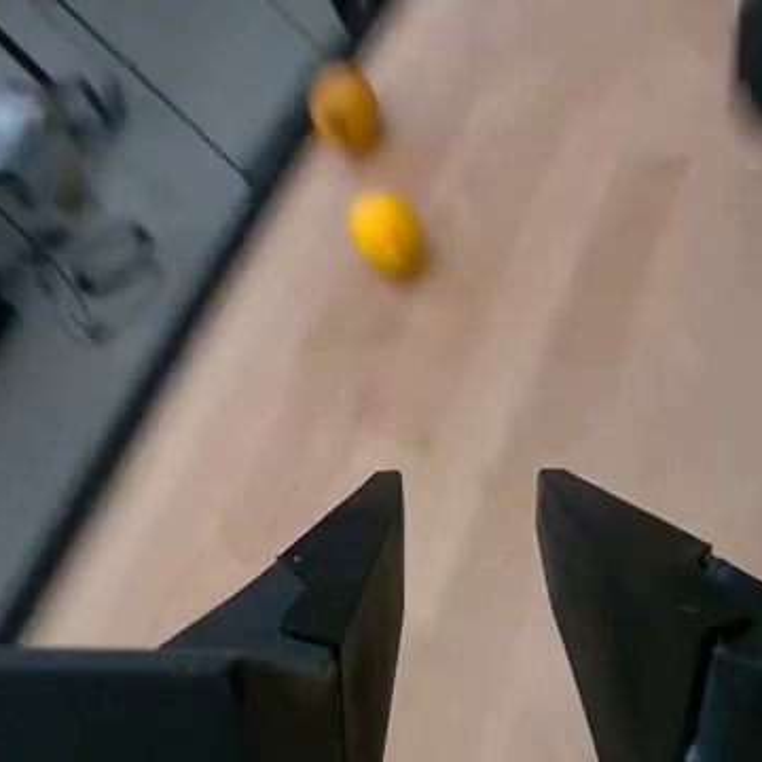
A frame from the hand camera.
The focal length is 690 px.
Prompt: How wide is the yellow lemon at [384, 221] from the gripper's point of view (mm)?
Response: 51 millimetres

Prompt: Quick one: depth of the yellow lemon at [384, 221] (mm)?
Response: 493 millimetres

